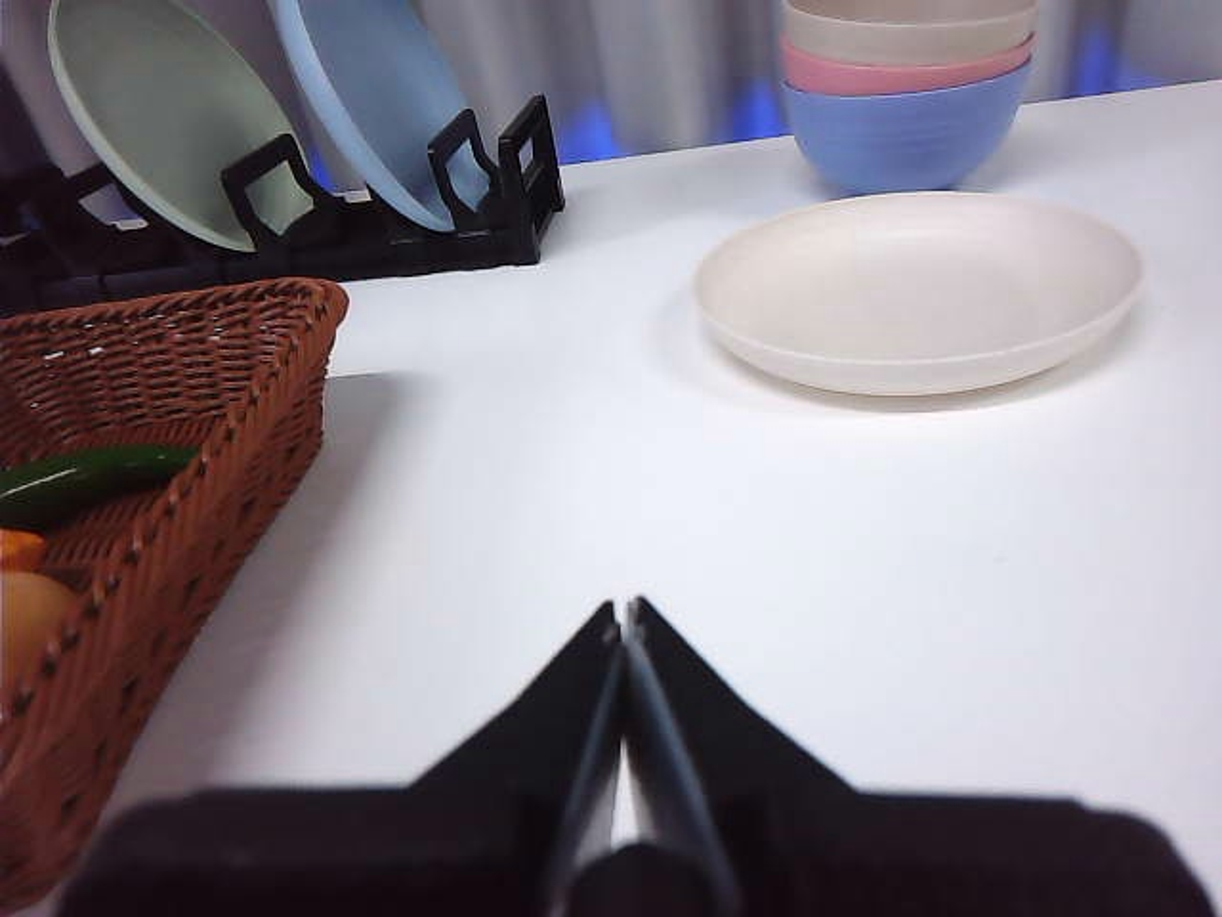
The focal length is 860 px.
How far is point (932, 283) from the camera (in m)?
0.45
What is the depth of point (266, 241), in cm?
59.4
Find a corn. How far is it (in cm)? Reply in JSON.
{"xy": [16, 551], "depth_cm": 29.4}
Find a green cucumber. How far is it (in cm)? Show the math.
Location: (84, 482)
Edges: (90, 449), (103, 503)
Span in pixels = √((103 - 90)² + (503 - 449)²) = 56 px
Actual span ≈ 2.3 cm
Depth = focal length · actual span / span in pixels = 860 · 2.3 / 56 = 35.3 cm
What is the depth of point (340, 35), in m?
0.55
